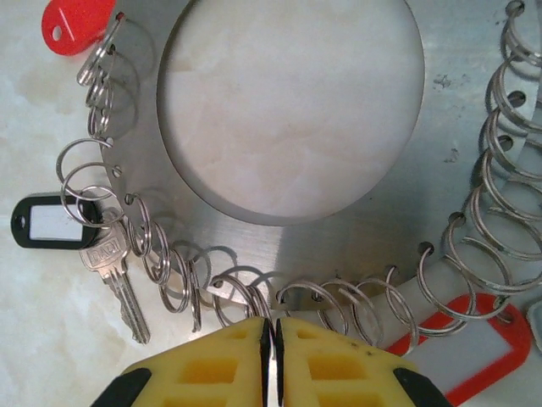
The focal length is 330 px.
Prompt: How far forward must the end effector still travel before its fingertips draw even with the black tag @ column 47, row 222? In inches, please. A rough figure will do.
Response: About 2 inches along the axis.

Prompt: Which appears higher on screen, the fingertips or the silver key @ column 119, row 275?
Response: In the image, the silver key @ column 119, row 275 appears higher than the fingertips.

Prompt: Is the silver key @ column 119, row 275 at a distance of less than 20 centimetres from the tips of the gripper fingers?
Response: yes

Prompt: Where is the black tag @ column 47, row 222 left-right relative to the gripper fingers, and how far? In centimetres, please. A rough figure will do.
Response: Estimate: 9 centimetres left.

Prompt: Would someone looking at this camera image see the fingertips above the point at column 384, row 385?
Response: Yes.

